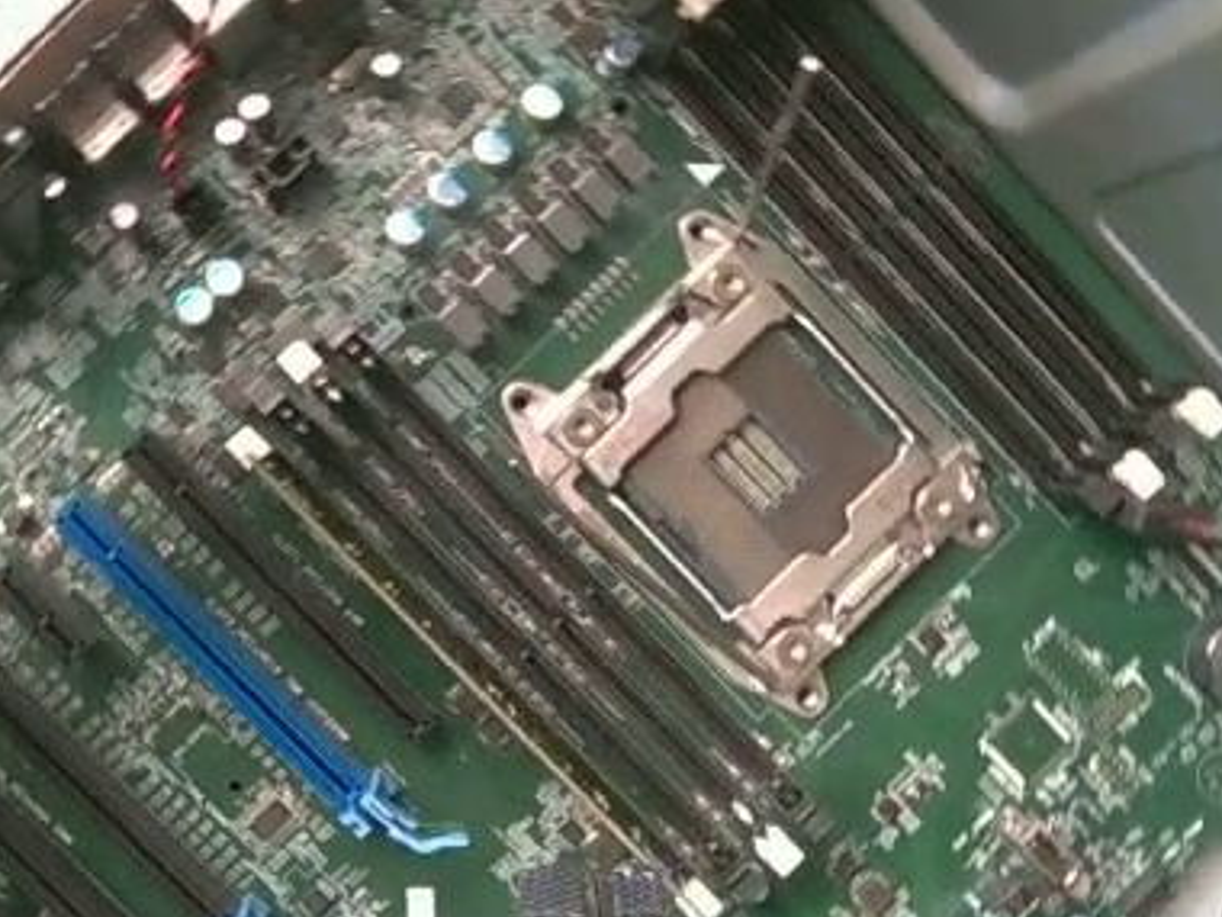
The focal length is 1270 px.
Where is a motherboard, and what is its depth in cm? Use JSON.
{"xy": [561, 419], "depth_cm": 28.2}
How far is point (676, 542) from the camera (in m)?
0.289
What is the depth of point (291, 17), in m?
0.268
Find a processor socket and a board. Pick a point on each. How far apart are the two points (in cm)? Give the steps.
Processor socket: at (747, 452), depth ≈ 29.0 cm
Board: at (1017, 686), depth ≈ 29.7 cm
Offset across the image ≈ 8.5 cm
Depth offset = 29.7 − 29.0 = 0.7 cm
Straight-line distance = √(offset across the image² + depth offset²) = √(8.5² + 0.7²) = 8.5 cm
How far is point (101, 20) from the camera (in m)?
0.258
